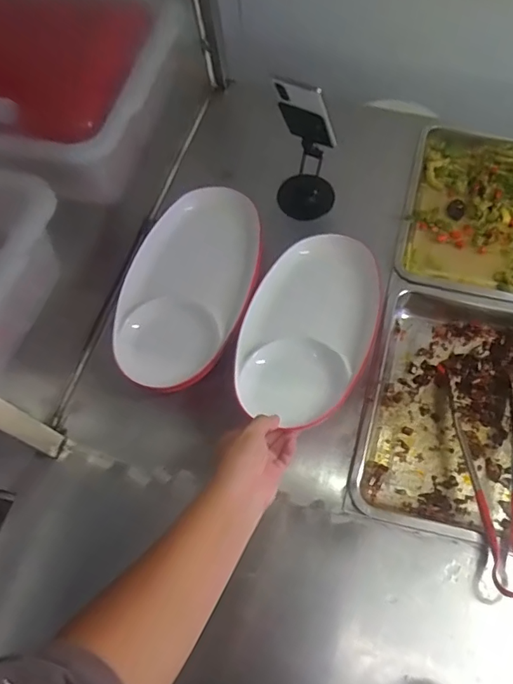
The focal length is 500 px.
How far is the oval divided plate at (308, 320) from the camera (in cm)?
68.2
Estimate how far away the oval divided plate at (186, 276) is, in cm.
71.9
